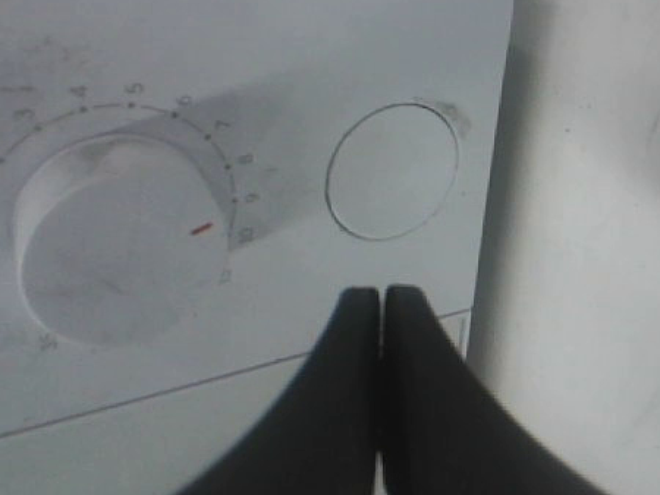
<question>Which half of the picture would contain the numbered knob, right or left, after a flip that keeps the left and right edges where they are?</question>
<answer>Left.</answer>
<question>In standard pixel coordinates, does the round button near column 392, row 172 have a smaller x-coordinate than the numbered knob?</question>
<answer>No.</answer>
